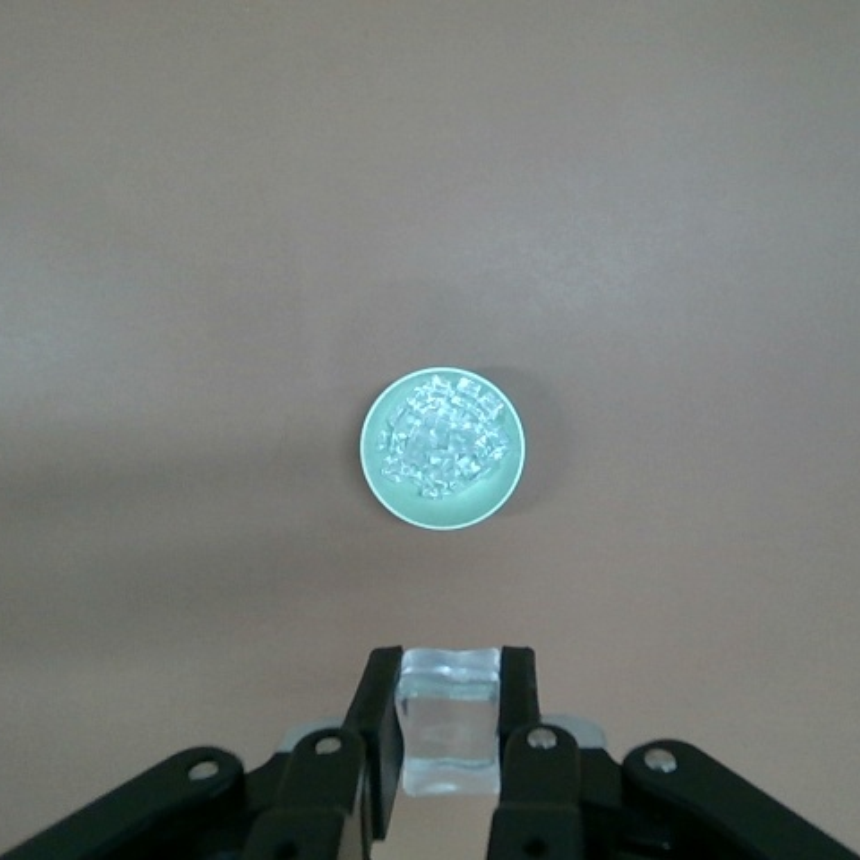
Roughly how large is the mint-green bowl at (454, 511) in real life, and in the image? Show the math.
Actual size ≈ 13.6 cm
Edge pixels: (361, 448), (524, 448)
Apparent size = 524 - 361 = 163 px
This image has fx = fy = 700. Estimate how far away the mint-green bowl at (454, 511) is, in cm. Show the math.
Distance = focal length * actual size / apparent size = 700 * 13.6 / 163 = 58.4 cm
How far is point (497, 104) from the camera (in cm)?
58.6
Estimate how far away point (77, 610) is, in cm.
63.2
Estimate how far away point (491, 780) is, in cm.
14.7
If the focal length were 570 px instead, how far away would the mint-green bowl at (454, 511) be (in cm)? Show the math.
Distance = focal length * actual size / apparent size = 570 * 13.6 / 163 = 47.6 cm
